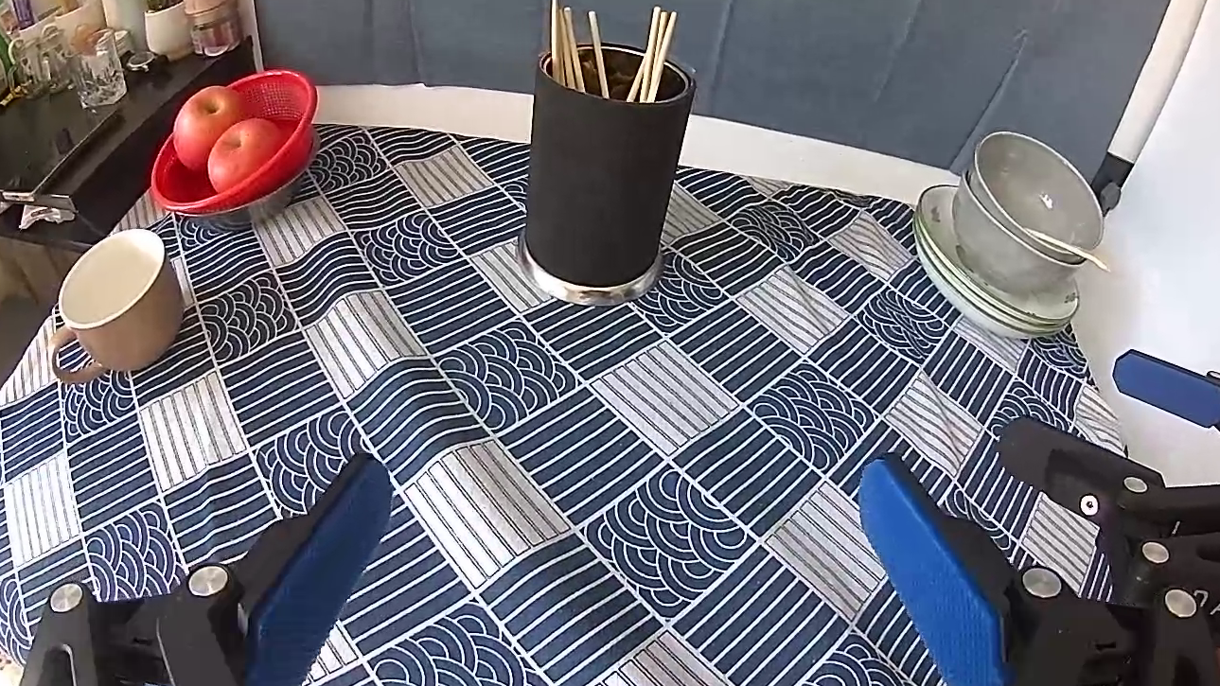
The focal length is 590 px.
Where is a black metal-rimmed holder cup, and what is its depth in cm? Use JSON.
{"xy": [605, 159], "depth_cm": 36.1}
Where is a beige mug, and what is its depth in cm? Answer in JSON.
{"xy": [132, 334], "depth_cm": 29.6}
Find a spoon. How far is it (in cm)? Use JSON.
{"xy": [1041, 237], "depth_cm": 42.9}
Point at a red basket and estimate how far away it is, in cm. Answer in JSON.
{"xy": [279, 96], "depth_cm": 48.0}
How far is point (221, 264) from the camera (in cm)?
41.0
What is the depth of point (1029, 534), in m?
0.331
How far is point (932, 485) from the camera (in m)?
0.357
